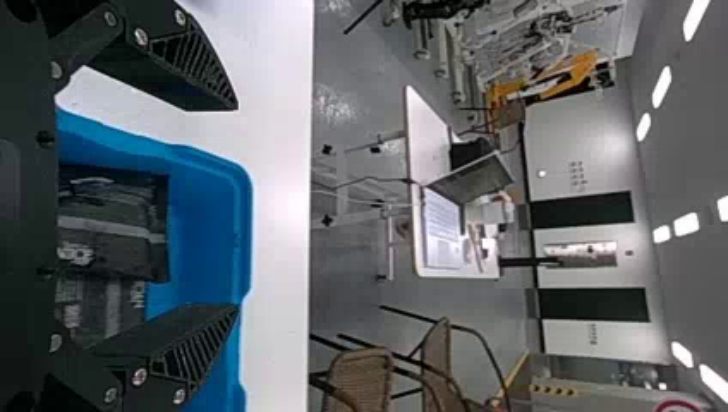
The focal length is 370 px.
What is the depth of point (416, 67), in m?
3.39
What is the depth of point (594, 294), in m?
8.43
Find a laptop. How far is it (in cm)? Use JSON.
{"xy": [481, 177], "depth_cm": 119.9}
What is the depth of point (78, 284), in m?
0.26
